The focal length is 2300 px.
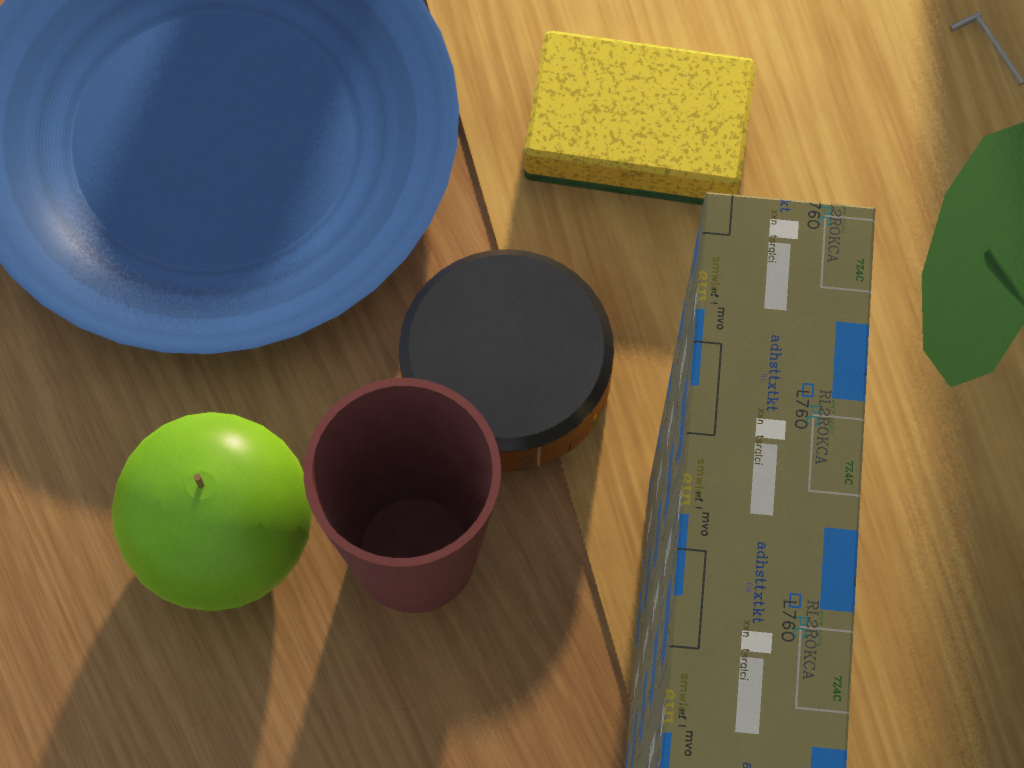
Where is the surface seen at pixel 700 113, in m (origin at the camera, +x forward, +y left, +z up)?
(0.944, -0.078, 0.111)

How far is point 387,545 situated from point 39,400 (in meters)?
0.16

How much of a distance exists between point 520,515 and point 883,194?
0.677 ft

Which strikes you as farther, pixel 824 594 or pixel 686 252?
pixel 686 252

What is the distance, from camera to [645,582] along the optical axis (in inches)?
33.48

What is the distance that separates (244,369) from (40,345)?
0.09 m

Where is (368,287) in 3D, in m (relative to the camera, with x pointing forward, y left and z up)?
(0.927, 0.058, 0.039)

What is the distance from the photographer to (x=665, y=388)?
934mm

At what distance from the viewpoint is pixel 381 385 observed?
2.689ft

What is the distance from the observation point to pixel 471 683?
896 mm

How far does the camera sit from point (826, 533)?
0.62m

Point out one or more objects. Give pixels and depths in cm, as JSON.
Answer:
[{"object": "sponge", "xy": [638, 118], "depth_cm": 94.3}, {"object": "cup", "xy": [404, 489], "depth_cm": 90.7}]

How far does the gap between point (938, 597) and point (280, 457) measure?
26.4 cm

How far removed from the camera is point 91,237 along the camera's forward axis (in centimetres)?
95.1

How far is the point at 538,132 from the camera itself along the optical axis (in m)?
0.94

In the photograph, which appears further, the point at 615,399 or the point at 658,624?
the point at 615,399

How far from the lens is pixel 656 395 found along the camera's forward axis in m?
0.93

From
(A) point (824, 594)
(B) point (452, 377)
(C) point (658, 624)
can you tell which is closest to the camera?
(A) point (824, 594)
